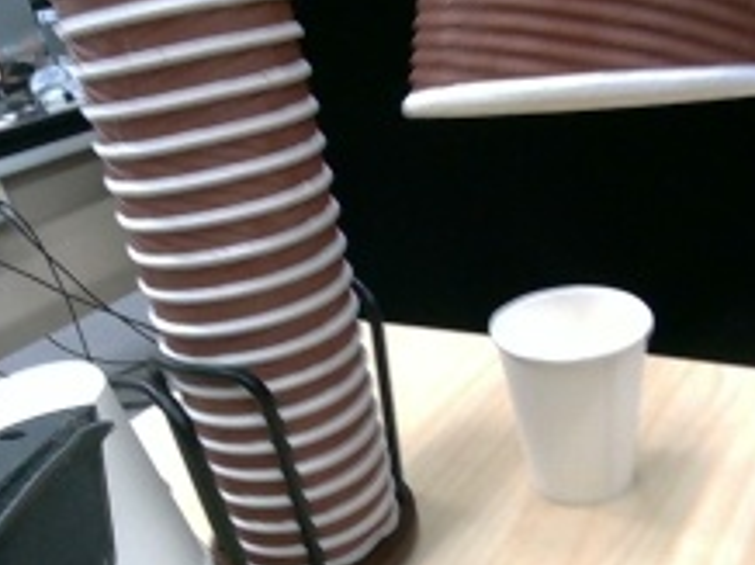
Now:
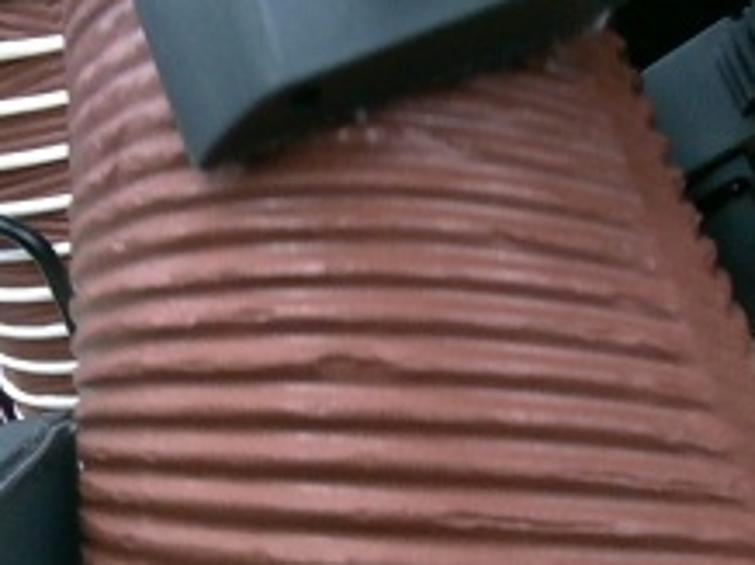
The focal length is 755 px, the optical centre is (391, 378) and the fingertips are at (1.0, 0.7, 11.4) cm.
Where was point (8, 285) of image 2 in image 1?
[227, 413]
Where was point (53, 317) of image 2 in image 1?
[259, 436]
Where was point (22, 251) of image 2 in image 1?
[242, 390]
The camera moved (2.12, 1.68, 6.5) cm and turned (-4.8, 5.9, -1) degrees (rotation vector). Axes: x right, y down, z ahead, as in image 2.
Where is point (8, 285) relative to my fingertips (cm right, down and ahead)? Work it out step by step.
Match in image 1: (227, 413)
Lens distortion: small
With the camera's turn undone = (227, 413) rotated by (4.8, -5.9, 1) degrees = (143, 346)
Disparity in x = 143 - 8 = 135 px
Pixels from centre = 143 - 391 = -248 px
Depth = (focal length * move right - pixels from centre * move ahead) / disparity = (755 * 2.12 - (-248) * 6.5) / 135 = (1600.6 - (-1612)) / 135 = 3212.6 / 135 = 23.8 cm
Right of the camera = (x - centre x) * depth / focal length = (8 - 391) * 23.8 / 755 = -12.1 cm
Down from the camera = (y - centre y) * depth / focal length = (285 - 378) * 23.8 / 755 = -2.9 cm
From the fingertips = (right, down, depth) - fingertips = (-12.1, -2.9, 23.8) - (1.0, 0.7, 11.4) = (-13.1, -3.6, 12.4) cm
If I closed now, would that point be between the fingertips? no
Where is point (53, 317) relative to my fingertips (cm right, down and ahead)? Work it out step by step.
Match in image 1: (259, 436)
Lens distortion: small
With the camera's turn undone = (259, 436) rotated by (4.8, -5.9, 1) degrees = (177, 370)
Disparity in x = 177 - 53 = 124 px
Pixels from centre = 177 - 391 = -214 px
Depth = (focal length * move right - pixels from centre * move ahead) / disparity = (755 * 2.12 - (-214) * 6.5) / 124 = (1600.6 - (-1391)) / 124 = 2991.6 / 124 = 24.1 cm
Right of the camera = (x - centre x) * depth / focal length = (53 - 391) * 24.1 / 755 = -10.8 cm
Down from the camera = (y - centre y) * depth / focal length = (317 - 378) * 24.1 / 755 = -1.9 cm
From the fingertips = (right, down, depth) - fingertips = (-10.8, -1.9, 24.1) - (1.0, 0.7, 11.4) = (-11.8, -2.6, 12.7) cm
If I closed now, would that point be between the fingertips? no
